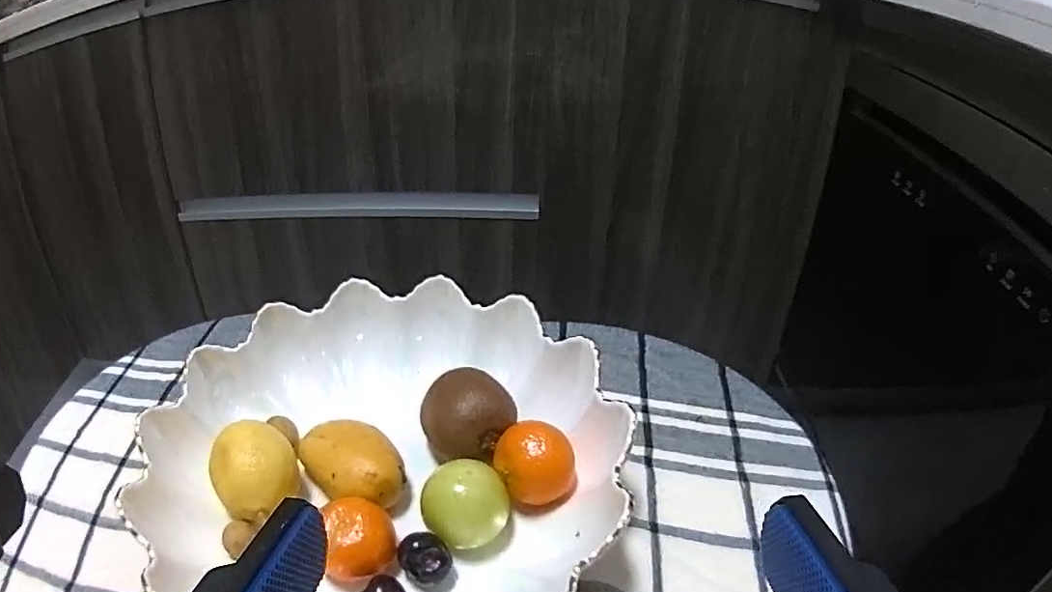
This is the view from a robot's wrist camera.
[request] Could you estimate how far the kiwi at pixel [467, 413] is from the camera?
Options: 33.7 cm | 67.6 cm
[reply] 33.7 cm
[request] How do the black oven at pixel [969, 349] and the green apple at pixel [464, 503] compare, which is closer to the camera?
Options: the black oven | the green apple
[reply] the green apple
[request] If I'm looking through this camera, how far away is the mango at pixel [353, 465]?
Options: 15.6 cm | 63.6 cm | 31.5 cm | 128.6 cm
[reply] 31.5 cm
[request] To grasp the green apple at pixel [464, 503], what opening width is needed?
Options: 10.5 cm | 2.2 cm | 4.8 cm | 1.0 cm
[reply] 4.8 cm
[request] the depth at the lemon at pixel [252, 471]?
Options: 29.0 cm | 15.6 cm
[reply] 29.0 cm
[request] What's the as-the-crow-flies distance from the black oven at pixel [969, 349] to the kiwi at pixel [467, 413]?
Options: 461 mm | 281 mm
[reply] 461 mm
